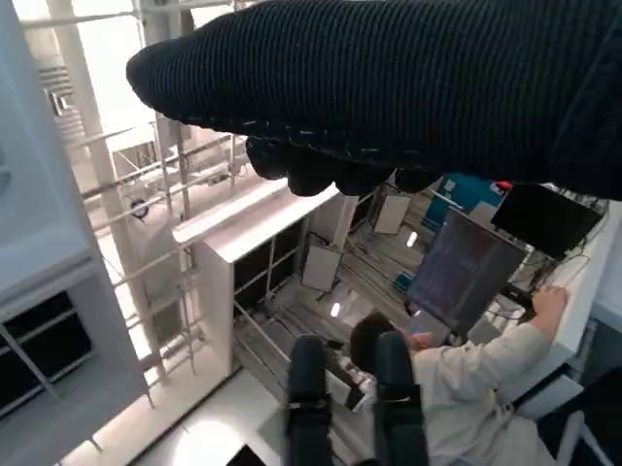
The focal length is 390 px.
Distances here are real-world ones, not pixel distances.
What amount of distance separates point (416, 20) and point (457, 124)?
0.019 m

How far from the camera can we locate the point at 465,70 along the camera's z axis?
6.3 centimetres

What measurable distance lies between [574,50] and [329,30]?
39mm

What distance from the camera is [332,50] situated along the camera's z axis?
0.070 m

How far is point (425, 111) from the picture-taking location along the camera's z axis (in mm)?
67

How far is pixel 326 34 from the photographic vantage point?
0.070 m

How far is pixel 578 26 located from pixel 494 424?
3.768 feet

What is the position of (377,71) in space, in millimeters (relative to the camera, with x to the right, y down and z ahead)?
(12, -28, 68)

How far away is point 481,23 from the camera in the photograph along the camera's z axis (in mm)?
61

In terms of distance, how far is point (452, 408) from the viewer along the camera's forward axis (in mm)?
983

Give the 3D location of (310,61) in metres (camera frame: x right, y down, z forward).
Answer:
(0.000, -0.031, 0.072)

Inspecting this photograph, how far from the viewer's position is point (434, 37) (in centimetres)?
6.4

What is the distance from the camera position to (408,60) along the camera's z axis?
0.216ft

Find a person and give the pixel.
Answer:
[467, 369]
